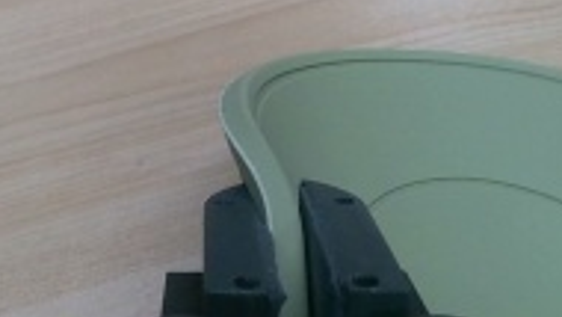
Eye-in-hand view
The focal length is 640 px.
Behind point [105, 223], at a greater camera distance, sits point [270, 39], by 3.0 centimeters.
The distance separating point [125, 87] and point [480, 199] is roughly 9.7 centimeters.
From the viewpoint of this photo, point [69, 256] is 15.2 centimeters away.
